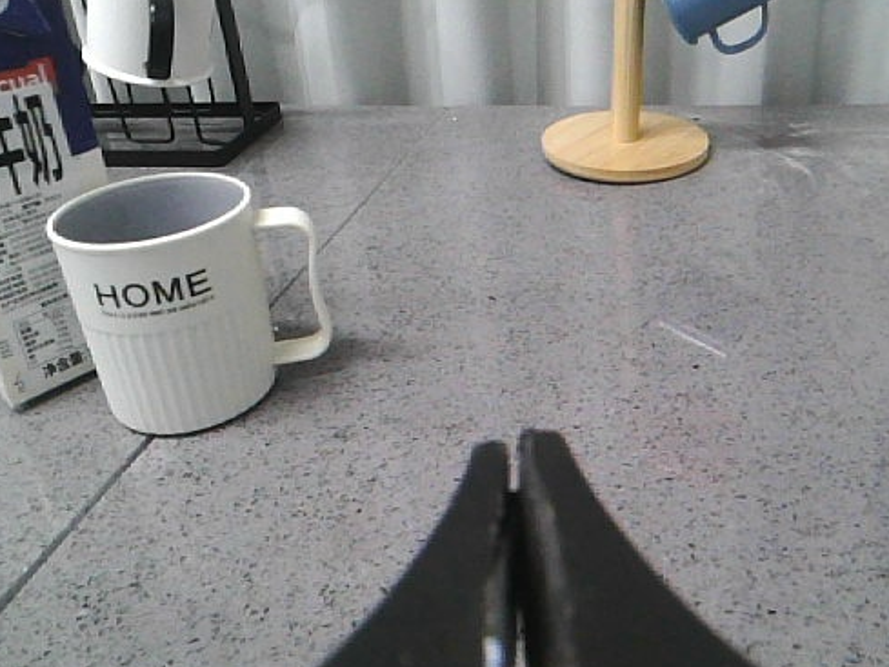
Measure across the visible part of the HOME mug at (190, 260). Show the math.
Actual size ≈ 11.5 cm
Opposite edges: (160, 175), (244, 410)
Size in the image = √((244 - 160)² + (410 - 175)²) = 250 px
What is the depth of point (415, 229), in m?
0.58
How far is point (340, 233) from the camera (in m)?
0.59
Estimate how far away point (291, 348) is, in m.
0.43
